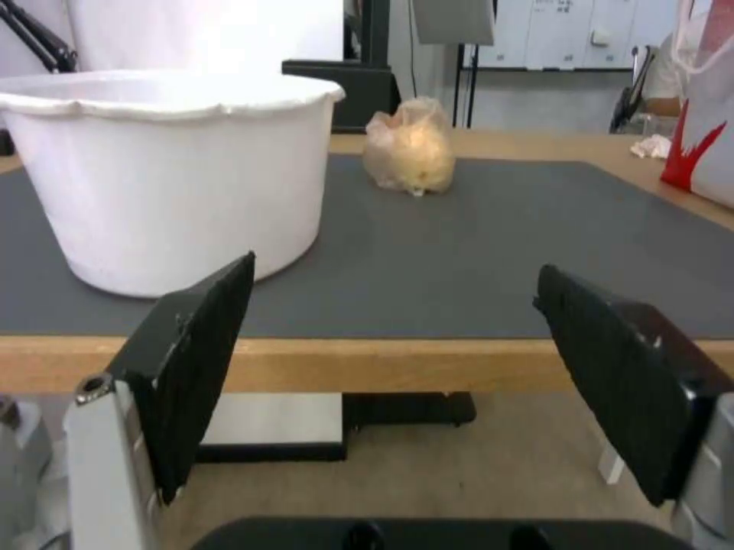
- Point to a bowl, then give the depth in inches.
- (169, 168), 8 inches
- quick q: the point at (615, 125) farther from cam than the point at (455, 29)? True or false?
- True.
